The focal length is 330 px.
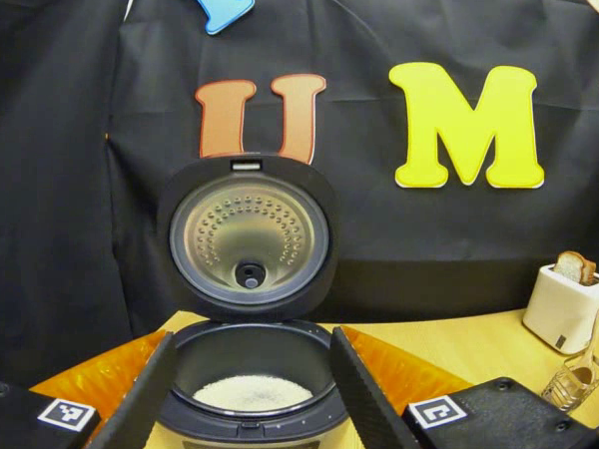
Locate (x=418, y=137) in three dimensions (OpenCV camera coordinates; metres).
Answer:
(0.238, -0.187, 0.565)

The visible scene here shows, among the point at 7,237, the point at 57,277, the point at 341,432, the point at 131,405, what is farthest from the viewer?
the point at 57,277

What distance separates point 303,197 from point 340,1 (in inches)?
23.08

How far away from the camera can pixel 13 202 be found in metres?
0.51

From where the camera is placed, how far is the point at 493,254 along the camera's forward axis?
0.57 meters

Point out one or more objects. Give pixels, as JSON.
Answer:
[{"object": "wooden spoon", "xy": [588, 342]}, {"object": "rice cooker", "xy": [251, 383]}, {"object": "white toaster", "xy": [568, 303]}, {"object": "clear chopstick holder", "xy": [575, 383]}]

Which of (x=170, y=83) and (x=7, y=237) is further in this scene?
(x=170, y=83)

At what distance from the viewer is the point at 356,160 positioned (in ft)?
2.01

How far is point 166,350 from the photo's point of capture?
124 millimetres

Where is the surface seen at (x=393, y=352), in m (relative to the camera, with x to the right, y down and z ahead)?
(0.042, 0.063, 0.123)

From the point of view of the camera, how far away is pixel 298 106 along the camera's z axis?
0.63 meters

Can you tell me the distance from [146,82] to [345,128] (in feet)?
1.77

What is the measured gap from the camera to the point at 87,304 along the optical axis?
684mm

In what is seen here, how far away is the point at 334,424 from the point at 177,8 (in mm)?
1072

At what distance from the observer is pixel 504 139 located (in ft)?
1.66

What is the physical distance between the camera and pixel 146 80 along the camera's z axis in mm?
679

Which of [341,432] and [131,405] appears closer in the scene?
[131,405]

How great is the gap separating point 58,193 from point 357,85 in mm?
755
